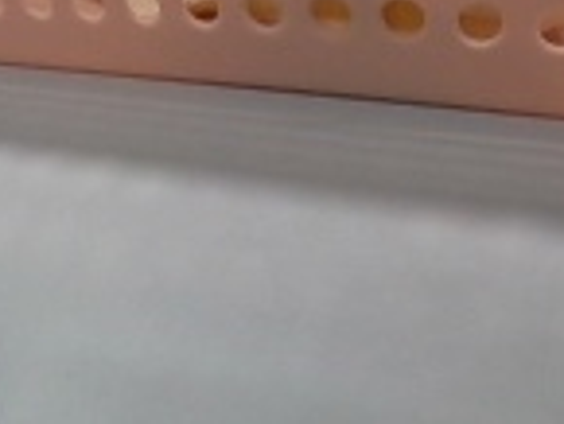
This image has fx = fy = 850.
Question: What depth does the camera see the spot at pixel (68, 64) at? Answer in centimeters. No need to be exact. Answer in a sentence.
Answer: The estimated depth of the spot at pixel (68, 64) from the camera is 22 centimeters.

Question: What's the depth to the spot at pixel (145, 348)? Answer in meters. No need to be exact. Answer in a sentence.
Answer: The spot at pixel (145, 348) has a depth from the camera of 0.15 meters.

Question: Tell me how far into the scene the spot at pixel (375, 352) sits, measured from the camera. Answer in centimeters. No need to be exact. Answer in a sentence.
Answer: The spot at pixel (375, 352) sits 14 centimeters from the camera.

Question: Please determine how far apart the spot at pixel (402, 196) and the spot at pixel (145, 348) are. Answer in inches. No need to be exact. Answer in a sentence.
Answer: The estimated distance from the spot at pixel (145, 348) to the spot at pixel (402, 196) is 2 inches.

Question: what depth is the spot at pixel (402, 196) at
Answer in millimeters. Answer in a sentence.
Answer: The spot at pixel (402, 196) sits 169 millimeters from the camera.

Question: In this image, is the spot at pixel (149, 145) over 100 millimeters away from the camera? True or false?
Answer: true

